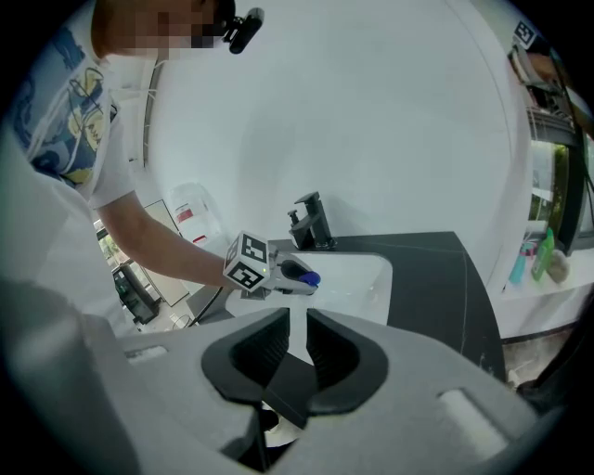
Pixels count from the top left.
the spot at pixel (258,220) vs the spot at pixel (325,276) nearer: The spot at pixel (325,276)
estimated depth of the spot at pixel (297,276): 336 millimetres
line length the spot at pixel (386,312) to the spot at pixel (177,176): 1869 millimetres
the spot at pixel (177,176) range from camera: 1140 millimetres
which nearer the spot at pixel (284,179) vs the spot at pixel (386,209): The spot at pixel (386,209)
spatial distance the spot at pixel (284,179) to the spot at pixel (258,220): 279 millimetres
viewer distance to the spot at pixel (386,312): 203 millimetres
the spot at pixel (297,276) / the spot at pixel (386,209) distance: 318 millimetres
